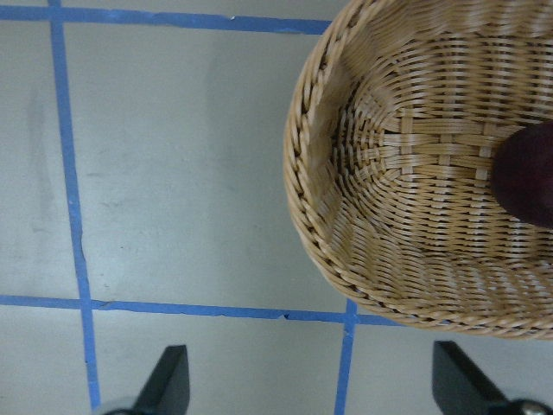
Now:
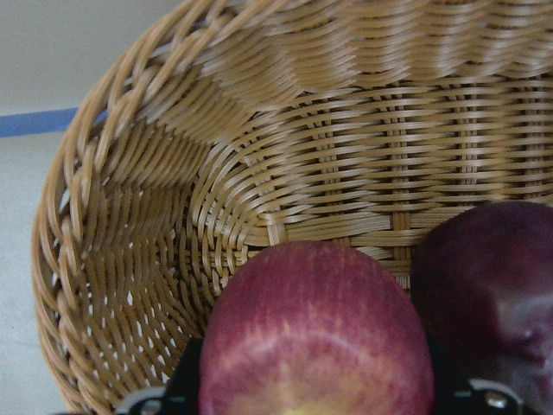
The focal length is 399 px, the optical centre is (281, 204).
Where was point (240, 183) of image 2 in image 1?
[390, 85]
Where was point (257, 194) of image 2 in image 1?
[400, 95]
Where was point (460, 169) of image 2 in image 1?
[534, 101]
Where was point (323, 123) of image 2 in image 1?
[452, 53]
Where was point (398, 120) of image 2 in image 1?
[501, 60]
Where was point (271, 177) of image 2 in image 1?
[412, 84]
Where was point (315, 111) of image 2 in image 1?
[449, 45]
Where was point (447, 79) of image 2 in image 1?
[536, 39]
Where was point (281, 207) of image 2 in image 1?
[413, 106]
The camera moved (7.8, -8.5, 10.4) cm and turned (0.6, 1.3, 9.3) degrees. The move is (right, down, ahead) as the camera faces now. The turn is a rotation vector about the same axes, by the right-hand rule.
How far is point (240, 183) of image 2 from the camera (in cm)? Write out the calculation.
Same point in image 1: (390, 85)
Lens distortion: small
Corrected for the turn = (390, 85) rotated by (-0.6, -1.3, -9.3) degrees = (360, 75)
Disparity in x = 360 - 240 = 120 px
Pixels from centre = 360 - 281 = 79 px
Depth = (focal length × move right - pixels from centre × move ahead) / disparity = (399 × 7.8 - 79 × 10.4) / 120 = (3112.2 - 821.6) / 120 = 2290.6 / 120 = 19.1 cm
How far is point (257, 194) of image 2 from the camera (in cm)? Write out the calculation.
Same point in image 1: (400, 95)
Lens distortion: small
Corrected for the turn = (400, 95) rotated by (-0.6, -1.3, -9.3) degrees = (371, 83)
Disparity in x = 371 - 257 = 114 px
Pixels from centre = 371 - 281 = 90 px
Depth = (focal length × move right - pixels from centre × move ahead) / disparity = (399 × 7.8 - 90 × 10.4) / 114 = (3112.2 - 936) / 114 = 2176.2 / 114 = 19.1 cm
